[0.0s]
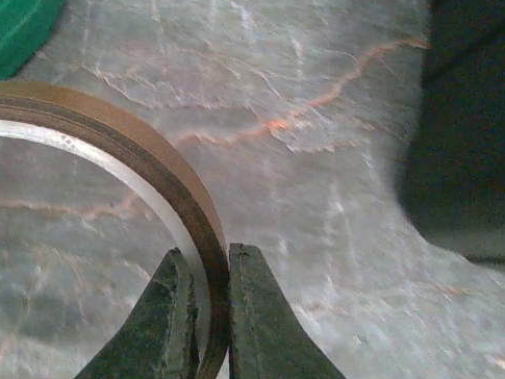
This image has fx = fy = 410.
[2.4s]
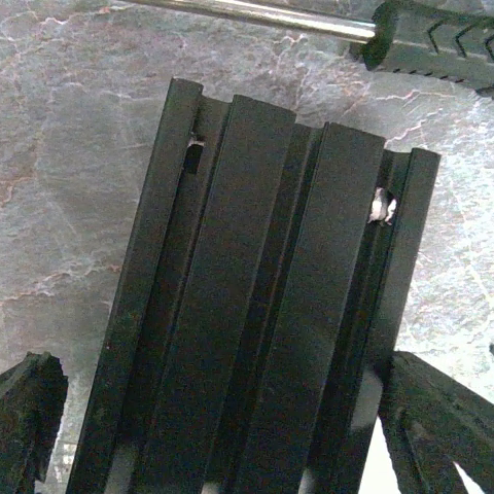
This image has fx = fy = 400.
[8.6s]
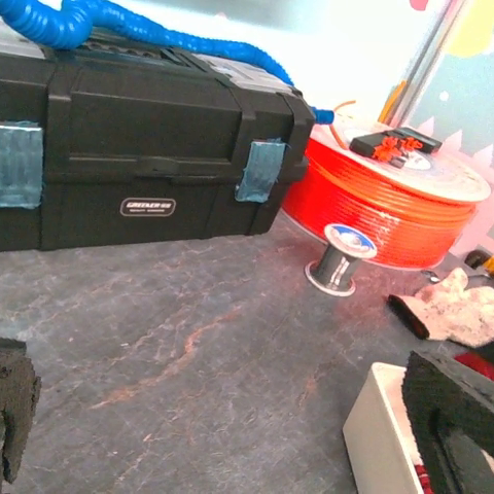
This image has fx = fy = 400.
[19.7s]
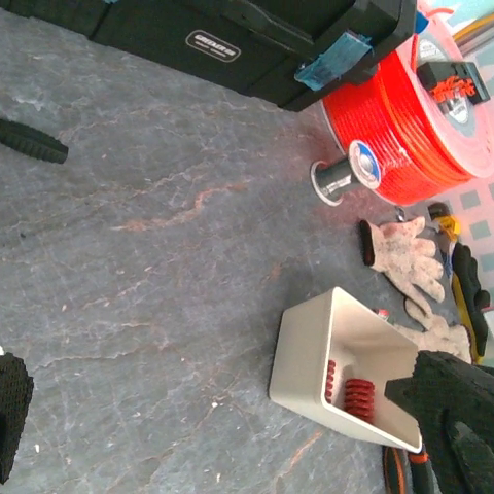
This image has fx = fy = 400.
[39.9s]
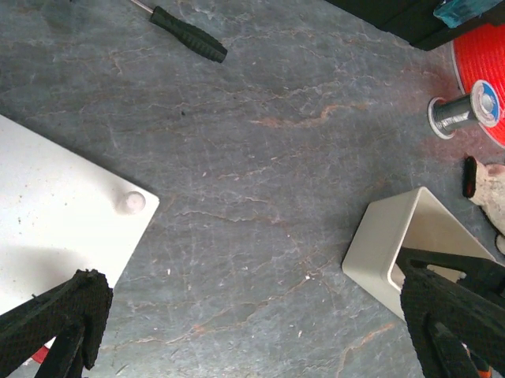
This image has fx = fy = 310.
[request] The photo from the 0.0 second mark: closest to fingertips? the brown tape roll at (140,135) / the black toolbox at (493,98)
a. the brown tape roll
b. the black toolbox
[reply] a
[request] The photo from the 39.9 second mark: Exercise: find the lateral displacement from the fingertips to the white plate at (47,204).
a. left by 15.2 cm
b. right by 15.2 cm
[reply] a
